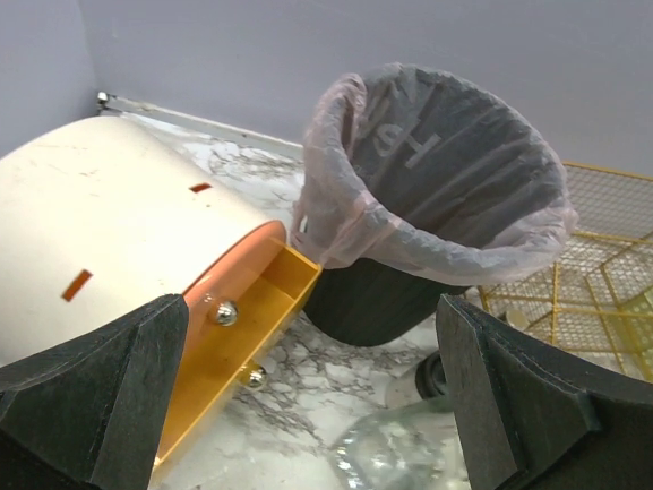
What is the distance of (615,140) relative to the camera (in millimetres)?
657

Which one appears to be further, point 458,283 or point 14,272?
point 458,283

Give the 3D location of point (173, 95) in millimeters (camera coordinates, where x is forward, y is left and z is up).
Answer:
(700, 241, 235)

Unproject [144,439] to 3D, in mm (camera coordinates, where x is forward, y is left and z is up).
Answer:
(114, 47, -50)

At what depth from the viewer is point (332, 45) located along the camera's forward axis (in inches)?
23.44

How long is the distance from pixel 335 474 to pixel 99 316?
0.333 meters

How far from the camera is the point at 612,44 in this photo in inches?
21.25

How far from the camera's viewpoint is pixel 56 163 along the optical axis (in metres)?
0.313

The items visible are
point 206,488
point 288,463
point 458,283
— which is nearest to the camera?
point 458,283

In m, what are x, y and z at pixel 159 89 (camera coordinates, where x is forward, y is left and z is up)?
(0.696, 0.262, 0.243)

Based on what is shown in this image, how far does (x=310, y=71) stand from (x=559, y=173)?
367mm

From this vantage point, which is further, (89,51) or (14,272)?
(89,51)

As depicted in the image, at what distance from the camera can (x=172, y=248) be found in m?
0.300

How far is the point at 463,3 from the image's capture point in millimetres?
528

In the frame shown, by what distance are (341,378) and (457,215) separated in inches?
9.87

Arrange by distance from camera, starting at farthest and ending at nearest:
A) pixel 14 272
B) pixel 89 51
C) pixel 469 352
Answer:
pixel 89 51, pixel 14 272, pixel 469 352

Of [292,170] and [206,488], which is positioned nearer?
[206,488]

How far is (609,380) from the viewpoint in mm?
75

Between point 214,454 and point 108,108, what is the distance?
1.809ft

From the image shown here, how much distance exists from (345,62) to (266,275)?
1.079ft

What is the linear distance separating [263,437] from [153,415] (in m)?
0.404

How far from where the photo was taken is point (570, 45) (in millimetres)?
548

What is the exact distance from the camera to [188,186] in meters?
0.343
